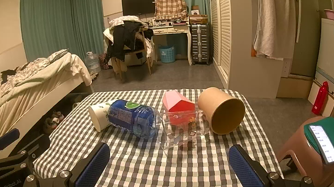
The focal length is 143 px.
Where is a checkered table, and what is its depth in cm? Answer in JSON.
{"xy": [170, 179], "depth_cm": 21.3}
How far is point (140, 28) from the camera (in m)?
1.67
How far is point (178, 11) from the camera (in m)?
2.17
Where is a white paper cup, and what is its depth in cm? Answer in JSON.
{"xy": [99, 115], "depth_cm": 29.8}
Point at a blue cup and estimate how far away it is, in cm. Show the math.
Pixel: (133, 118)
Edges: (128, 130), (141, 104)
Size in pixels = sqrt((141 - 128)^2 + (130 - 104)^2) = 29 px
Actual size: about 5.9 cm
Distance from the camera = focal length * actual size / size in pixels = 143 * 5.9 / 29 = 29.1 cm
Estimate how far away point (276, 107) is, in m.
1.15
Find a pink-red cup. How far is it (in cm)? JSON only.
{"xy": [178, 103], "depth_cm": 30.1}
